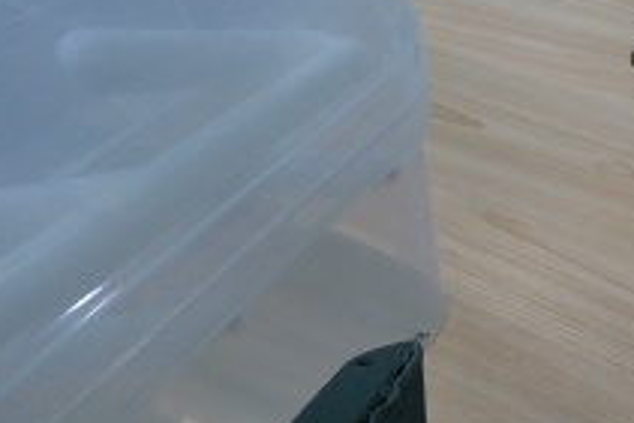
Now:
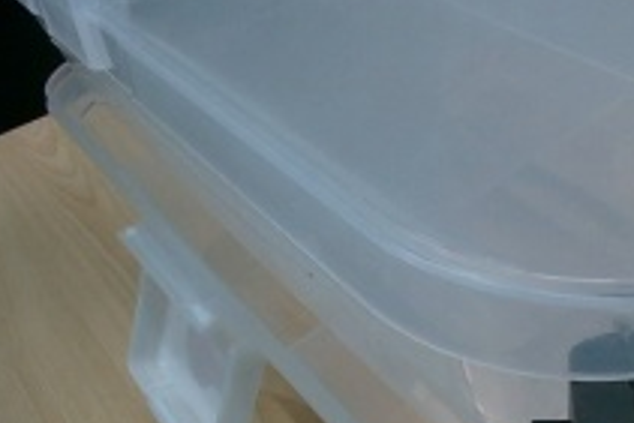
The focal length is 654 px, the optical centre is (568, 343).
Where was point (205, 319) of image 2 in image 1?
out of view
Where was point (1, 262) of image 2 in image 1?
out of view
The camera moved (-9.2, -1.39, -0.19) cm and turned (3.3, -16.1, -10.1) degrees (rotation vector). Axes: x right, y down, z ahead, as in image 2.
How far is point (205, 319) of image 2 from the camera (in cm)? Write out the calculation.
In image 1: out of view, so can't triangulate
Depth ≈ 18.0 cm
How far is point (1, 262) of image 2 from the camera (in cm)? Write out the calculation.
In image 1: out of view, so can't triangulate
Depth ≈ 35.9 cm
